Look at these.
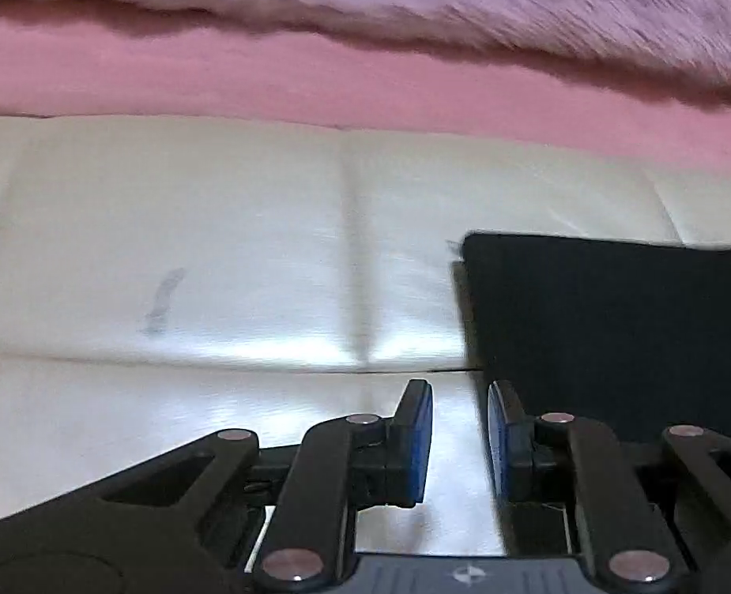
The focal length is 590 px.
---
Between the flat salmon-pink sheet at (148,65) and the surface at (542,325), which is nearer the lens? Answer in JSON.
{"value": "surface at (542,325)"}
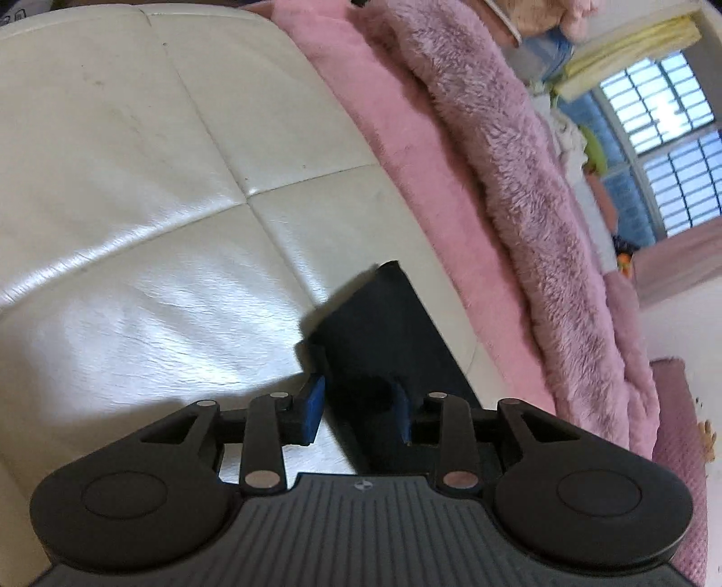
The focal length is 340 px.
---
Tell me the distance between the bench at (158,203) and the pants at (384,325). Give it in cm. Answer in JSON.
{"value_cm": 14.3}
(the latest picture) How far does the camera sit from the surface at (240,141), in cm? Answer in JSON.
{"value_cm": 17.9}
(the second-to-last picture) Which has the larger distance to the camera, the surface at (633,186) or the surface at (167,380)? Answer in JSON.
{"value": "surface at (633,186)"}
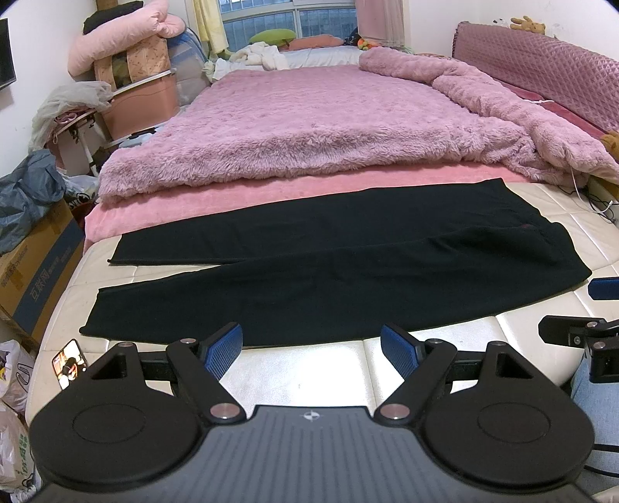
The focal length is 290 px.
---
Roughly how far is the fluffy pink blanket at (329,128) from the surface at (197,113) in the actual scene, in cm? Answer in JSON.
{"value_cm": 89.2}
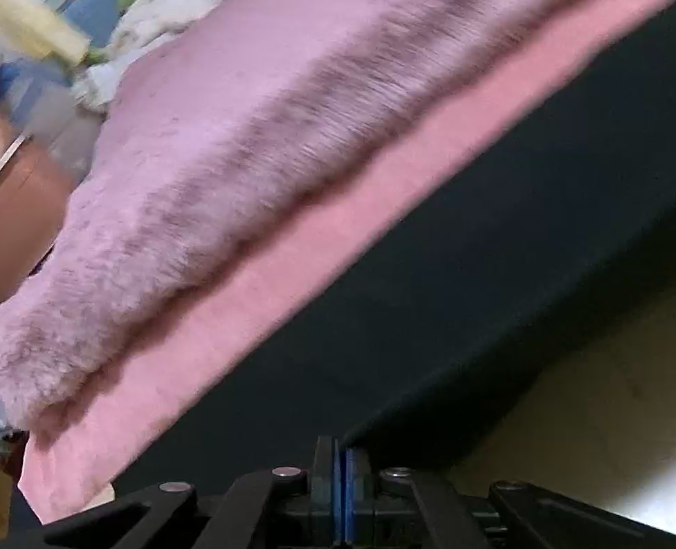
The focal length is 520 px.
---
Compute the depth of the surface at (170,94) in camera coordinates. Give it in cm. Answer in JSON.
{"value_cm": 112.2}
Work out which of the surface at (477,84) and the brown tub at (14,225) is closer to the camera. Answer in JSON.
{"value": "surface at (477,84)"}
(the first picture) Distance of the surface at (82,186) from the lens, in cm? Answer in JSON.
{"value_cm": 29.5}
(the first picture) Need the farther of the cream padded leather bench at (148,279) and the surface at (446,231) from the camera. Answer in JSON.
{"value": "surface at (446,231)"}
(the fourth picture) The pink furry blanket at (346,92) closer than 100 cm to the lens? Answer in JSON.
{"value": true}
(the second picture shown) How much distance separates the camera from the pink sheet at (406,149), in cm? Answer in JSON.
{"value_cm": 33.4}
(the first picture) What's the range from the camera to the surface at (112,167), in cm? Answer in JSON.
{"value_cm": 30.7}
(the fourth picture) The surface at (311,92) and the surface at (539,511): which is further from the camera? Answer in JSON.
{"value": "surface at (311,92)"}
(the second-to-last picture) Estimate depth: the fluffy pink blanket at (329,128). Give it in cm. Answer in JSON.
{"value_cm": 61.8}
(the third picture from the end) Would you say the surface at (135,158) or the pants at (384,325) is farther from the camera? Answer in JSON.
{"value": "pants at (384,325)"}
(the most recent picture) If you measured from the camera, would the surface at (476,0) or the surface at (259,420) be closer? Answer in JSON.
{"value": "surface at (259,420)"}
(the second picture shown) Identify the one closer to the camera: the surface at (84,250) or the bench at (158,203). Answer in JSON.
{"value": "surface at (84,250)"}
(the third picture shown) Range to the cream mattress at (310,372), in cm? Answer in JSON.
{"value_cm": 32.6}
